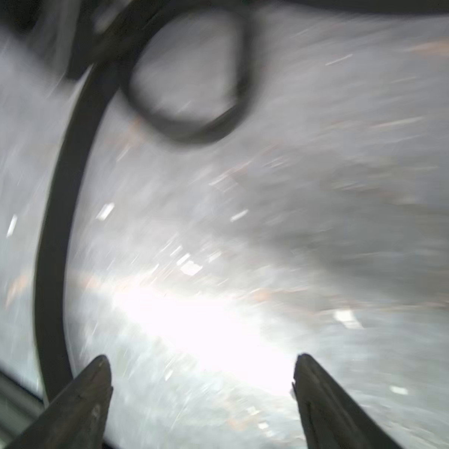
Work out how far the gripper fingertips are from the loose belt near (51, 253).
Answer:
23.3 centimetres
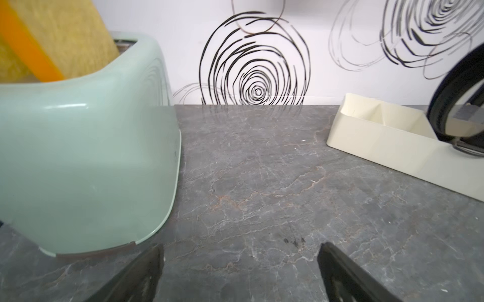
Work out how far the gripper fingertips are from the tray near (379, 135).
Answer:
32.0 centimetres
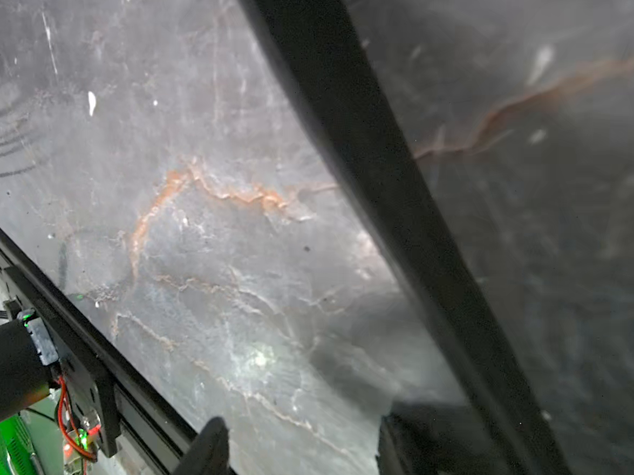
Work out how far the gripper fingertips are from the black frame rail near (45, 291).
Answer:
24.4 centimetres
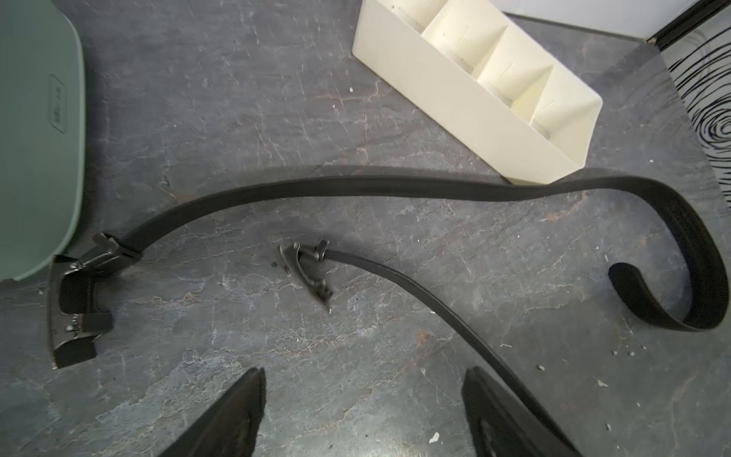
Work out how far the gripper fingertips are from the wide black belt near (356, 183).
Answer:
20.2 centimetres
